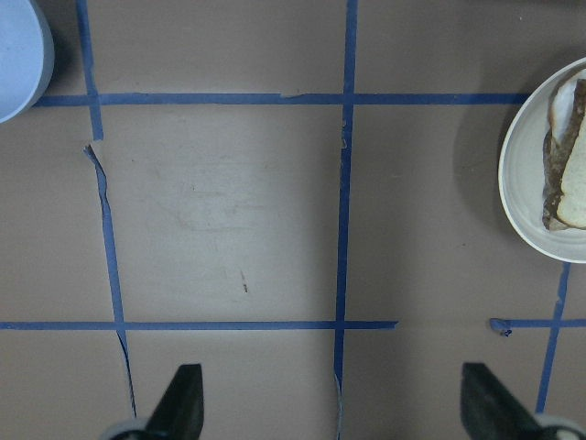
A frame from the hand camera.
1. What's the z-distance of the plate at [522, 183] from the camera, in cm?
About 41.4 cm.
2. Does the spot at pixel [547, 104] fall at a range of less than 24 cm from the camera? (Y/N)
N.
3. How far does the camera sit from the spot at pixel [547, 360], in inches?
About 18.9 in.
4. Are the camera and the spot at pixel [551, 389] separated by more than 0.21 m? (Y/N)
Y.
